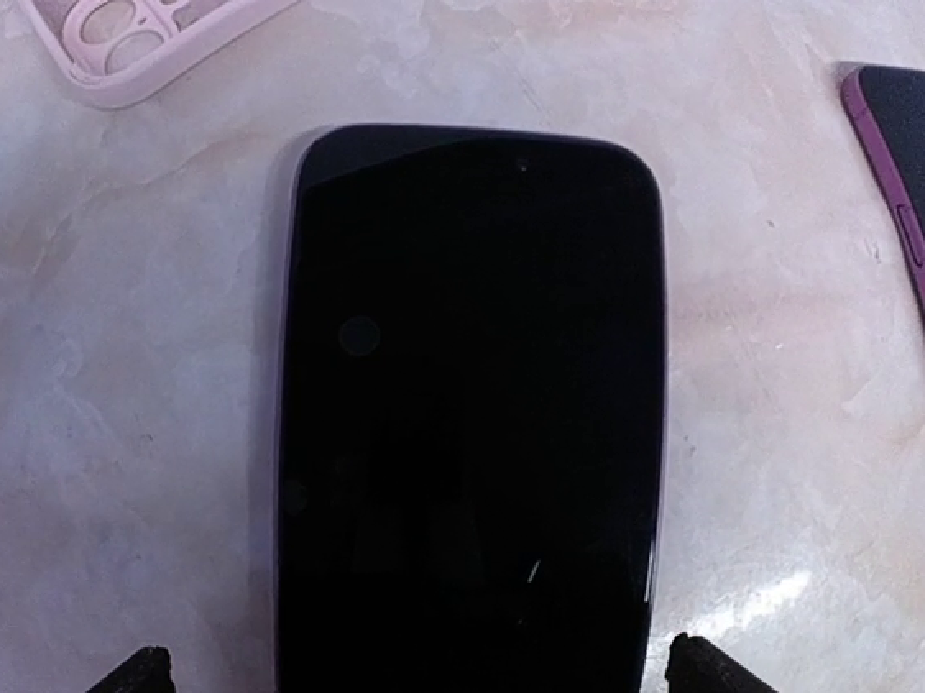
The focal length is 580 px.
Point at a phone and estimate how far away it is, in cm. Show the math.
Pixel: (469, 483)
Edge pixels: (279, 453), (662, 469)
Size in the image = sqrt((662 - 279)^2 + (469 - 453)^2) = 383 px
Physical size ≈ 7.1 cm
Distance from the camera = focal length * physical size / size in the image = 580 * 7.1 / 383 = 10.8 cm
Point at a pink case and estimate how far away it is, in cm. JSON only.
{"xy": [119, 50], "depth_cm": 11.3}
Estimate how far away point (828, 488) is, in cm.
11.1
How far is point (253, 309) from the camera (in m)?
0.111
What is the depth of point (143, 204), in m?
0.112
